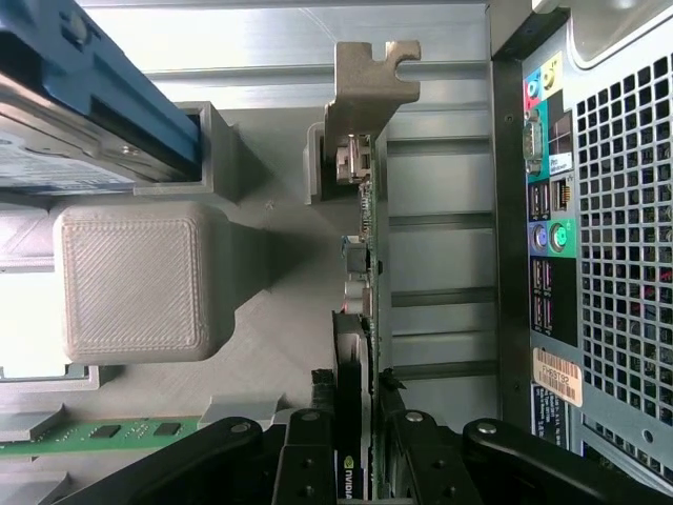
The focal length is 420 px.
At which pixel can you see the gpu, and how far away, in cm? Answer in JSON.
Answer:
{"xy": [359, 348], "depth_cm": 13.7}

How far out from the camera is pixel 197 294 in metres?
0.07

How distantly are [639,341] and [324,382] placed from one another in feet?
0.35

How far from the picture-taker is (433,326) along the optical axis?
0.731 feet

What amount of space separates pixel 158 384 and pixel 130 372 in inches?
0.59

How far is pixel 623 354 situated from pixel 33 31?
7.43 inches

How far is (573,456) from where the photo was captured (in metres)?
0.09

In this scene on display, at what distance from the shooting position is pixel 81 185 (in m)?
0.17

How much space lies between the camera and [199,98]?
0.22 m

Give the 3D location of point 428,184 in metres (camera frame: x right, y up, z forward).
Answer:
(0.049, 0.039, 0.221)

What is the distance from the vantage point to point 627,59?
138 mm

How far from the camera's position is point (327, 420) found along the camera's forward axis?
103mm

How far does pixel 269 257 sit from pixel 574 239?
0.459 ft

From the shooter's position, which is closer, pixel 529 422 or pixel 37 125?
pixel 37 125

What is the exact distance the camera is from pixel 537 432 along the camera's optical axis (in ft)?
0.68

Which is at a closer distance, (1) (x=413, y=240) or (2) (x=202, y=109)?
(2) (x=202, y=109)

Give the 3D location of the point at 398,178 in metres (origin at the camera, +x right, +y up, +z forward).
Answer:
(0.033, 0.042, 0.220)

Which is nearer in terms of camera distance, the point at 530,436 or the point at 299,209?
the point at 530,436
